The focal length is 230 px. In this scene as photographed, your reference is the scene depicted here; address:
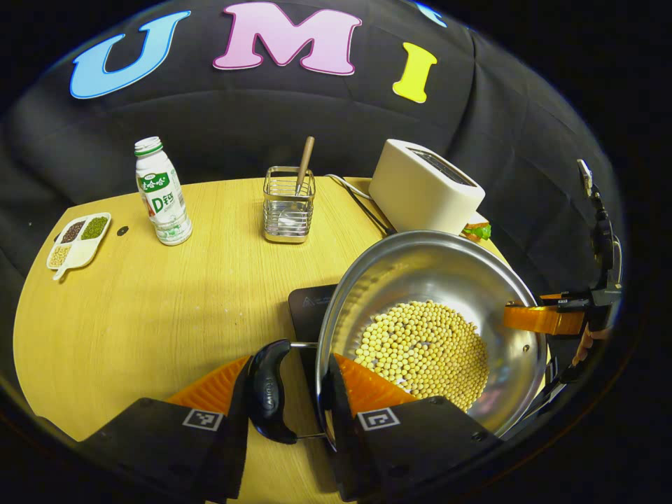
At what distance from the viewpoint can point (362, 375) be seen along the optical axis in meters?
0.107

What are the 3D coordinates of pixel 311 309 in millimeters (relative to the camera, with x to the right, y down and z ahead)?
(-23, 67, 223)

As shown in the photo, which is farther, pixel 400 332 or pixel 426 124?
pixel 426 124

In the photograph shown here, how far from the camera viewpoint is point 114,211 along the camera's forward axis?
12.59 inches

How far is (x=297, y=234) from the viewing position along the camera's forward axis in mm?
351

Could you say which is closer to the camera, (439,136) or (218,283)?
(218,283)

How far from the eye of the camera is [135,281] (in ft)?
0.778

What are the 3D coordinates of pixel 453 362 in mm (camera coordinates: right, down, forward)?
(140, 136, 198)

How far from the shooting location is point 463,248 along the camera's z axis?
23.0cm

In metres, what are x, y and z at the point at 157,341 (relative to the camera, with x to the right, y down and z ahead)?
(-0.214, 0.129, 0.191)

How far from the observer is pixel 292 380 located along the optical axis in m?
0.204

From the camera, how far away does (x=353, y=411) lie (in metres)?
0.070

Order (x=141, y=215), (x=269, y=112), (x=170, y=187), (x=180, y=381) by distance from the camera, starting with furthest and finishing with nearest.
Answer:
(x=269, y=112), (x=141, y=215), (x=170, y=187), (x=180, y=381)

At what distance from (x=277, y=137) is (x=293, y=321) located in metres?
0.518

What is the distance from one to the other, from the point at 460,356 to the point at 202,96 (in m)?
0.704

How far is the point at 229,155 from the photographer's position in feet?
1.584

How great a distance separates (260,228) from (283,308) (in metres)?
0.179

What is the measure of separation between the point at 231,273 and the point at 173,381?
19.1 centimetres

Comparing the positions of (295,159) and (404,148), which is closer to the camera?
(404,148)

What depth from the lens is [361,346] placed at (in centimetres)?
19.6

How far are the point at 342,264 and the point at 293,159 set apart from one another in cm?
40.4

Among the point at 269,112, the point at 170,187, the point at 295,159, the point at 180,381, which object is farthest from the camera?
the point at 295,159

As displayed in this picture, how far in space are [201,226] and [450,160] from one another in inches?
37.87
